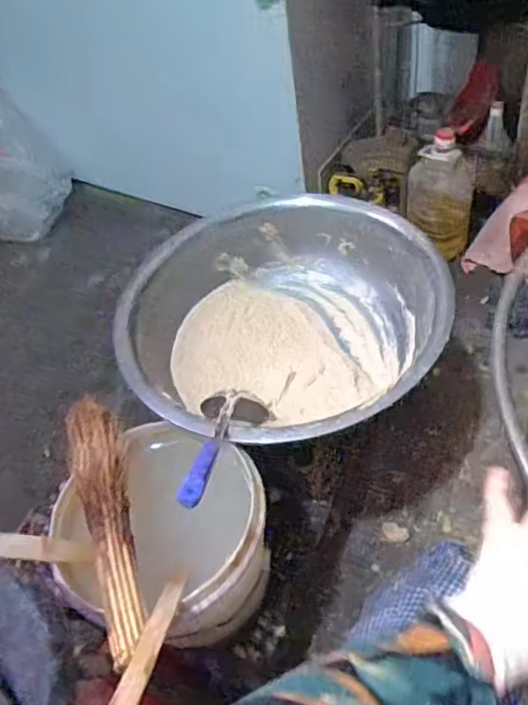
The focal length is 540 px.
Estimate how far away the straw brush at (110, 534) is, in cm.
64.9
